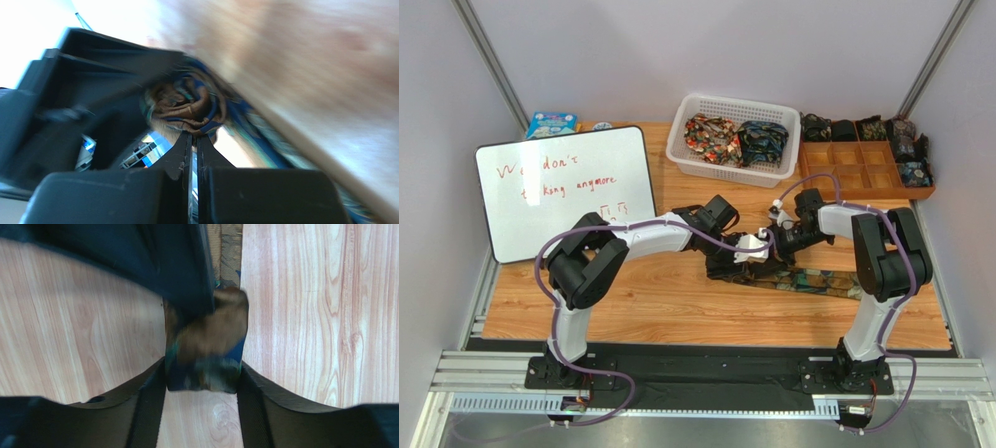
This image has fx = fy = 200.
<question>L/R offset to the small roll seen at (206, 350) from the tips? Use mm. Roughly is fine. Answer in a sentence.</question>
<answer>The side offset from the fingertips to the small roll seen at (206, 350) works out to 3 millimetres to the right.</answer>
